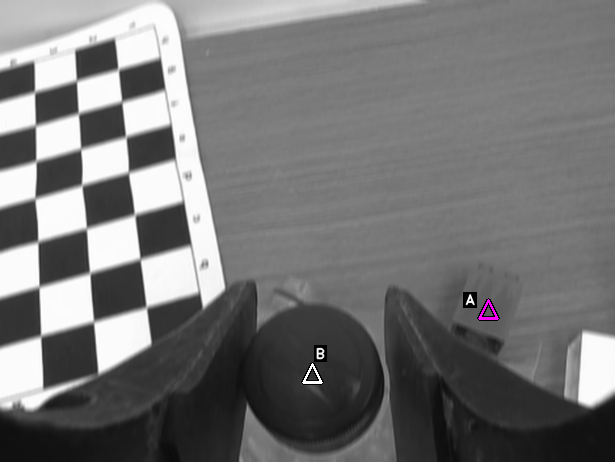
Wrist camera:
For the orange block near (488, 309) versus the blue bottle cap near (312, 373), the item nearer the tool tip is the blue bottle cap.
